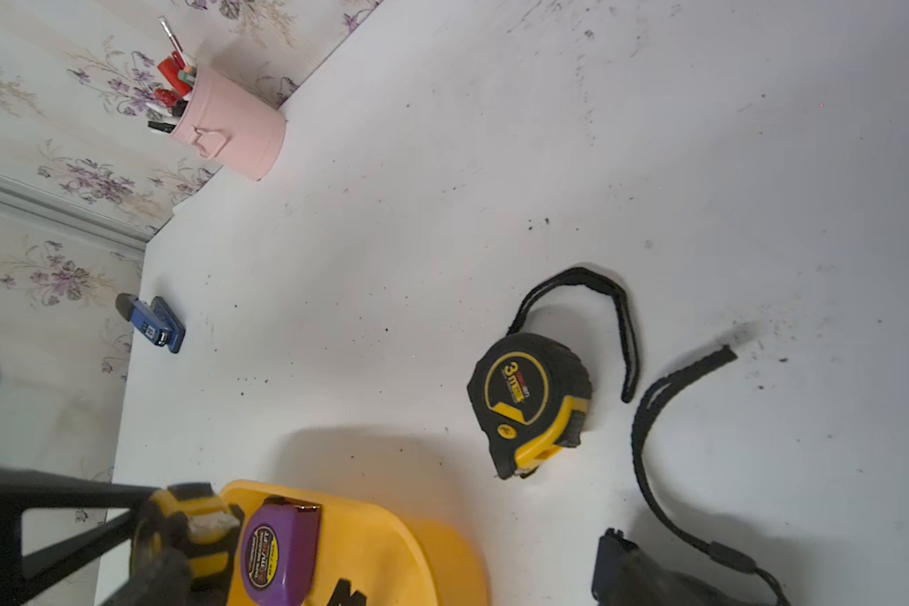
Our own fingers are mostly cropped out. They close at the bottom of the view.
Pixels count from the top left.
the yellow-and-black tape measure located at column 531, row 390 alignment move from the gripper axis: Right 7.2 cm and down 5.4 cm.
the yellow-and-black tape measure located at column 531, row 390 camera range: 24.4 cm.
